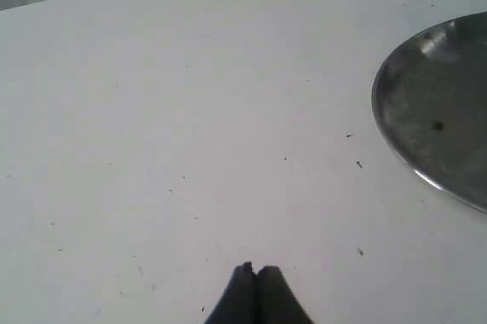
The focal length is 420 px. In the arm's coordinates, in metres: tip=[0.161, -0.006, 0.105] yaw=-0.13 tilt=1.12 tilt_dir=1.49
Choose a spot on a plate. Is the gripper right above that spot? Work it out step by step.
Plate: pixel (465, 85)
Where the gripper would land: below the image
Error right in the image ≈ 0.157 m
Error up in the image ≈ 0.226 m
Image right, in the arm's axes = (cos(yaw), sin(yaw)) = (cos(-0.13), sin(-0.13)) = (0.992, -0.130)
Image up, in the arm's axes = (-sin(yaw), cos(yaw)) = (0.130, 0.992)
Move = error right * image right + error up * image up = 0.157 * (0.992, -0.130) + 0.226 * (0.130, 0.992) = (0.185, 0.204) m
Goal = tip + move = (0.161, -0.006) + (0.185, 0.204) = (0.346, 0.198) m
Length of the move = sqrt(0.185^2 + 0.204^2) = 0.275 m
Lined up (within 0.02 m)? 0.275 >= 0.02, so no
